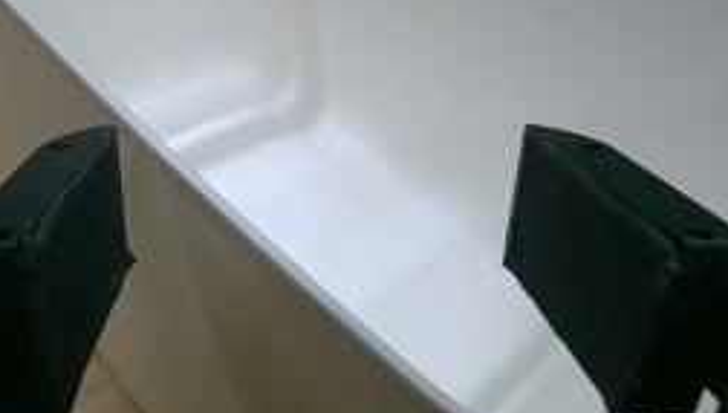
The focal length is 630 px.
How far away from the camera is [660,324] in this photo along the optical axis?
80 mm

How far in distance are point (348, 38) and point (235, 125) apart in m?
0.071

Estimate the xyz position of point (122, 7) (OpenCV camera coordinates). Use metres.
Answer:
(-0.109, -0.090, 0.269)

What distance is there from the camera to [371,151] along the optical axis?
1.011 ft

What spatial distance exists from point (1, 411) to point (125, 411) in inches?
5.96

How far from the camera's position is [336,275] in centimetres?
26.2

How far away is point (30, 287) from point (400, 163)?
245 mm

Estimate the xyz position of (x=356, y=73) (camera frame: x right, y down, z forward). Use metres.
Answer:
(-0.005, -0.066, 0.314)

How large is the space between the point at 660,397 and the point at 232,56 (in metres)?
0.270

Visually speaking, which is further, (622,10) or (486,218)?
(486,218)

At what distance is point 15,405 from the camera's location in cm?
7.2

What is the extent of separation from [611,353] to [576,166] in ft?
0.086

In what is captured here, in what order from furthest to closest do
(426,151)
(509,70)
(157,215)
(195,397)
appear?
(426,151) → (509,70) → (195,397) → (157,215)

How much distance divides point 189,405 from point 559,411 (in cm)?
13.8

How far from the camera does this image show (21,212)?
73 mm

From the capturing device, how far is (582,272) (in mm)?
93

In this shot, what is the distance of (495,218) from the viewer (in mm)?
286

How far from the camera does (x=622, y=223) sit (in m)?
0.085

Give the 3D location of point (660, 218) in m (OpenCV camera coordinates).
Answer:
(0.036, 0.001, 0.082)

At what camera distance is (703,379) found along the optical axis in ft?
0.270

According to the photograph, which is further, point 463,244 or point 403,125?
point 403,125

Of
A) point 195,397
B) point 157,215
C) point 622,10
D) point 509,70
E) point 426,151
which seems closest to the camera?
point 157,215
